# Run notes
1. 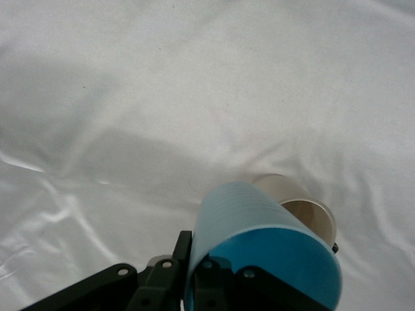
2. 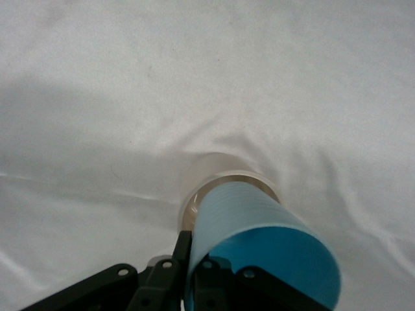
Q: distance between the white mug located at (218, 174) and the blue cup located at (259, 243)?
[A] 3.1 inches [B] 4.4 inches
[A] 3.1 inches
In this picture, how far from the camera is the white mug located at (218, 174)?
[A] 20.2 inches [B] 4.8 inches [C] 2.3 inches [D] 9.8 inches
[D] 9.8 inches
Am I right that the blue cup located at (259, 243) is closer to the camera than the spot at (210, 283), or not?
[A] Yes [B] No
[B] No
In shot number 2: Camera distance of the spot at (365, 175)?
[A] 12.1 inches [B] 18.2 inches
[A] 12.1 inches
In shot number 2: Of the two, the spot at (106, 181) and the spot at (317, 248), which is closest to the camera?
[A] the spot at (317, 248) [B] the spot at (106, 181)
[A] the spot at (317, 248)
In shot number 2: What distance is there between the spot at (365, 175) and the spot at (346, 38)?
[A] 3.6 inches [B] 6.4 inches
[B] 6.4 inches
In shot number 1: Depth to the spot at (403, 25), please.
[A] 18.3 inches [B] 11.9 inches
[B] 11.9 inches
